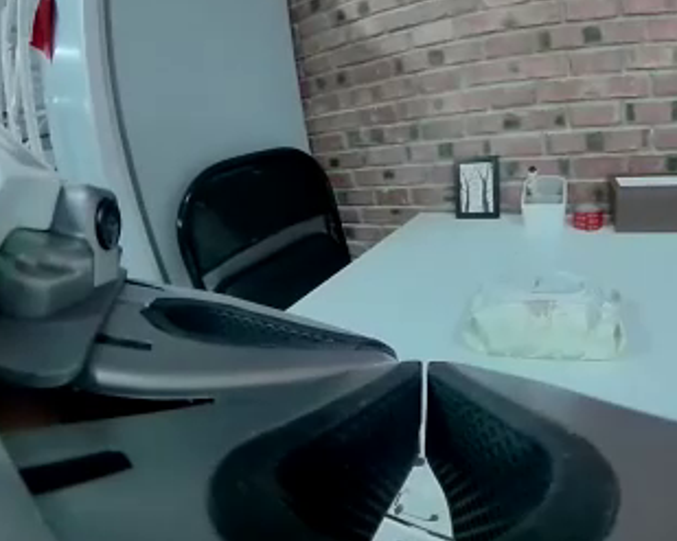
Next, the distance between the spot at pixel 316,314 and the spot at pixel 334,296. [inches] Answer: 2.1 in
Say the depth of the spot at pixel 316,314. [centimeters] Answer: 53.7 cm
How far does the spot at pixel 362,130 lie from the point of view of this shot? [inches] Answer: 34.4 in
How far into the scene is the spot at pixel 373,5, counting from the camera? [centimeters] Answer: 68.2 cm
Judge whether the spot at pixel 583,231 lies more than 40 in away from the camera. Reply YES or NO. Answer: NO
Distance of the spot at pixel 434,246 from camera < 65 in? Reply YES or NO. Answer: YES
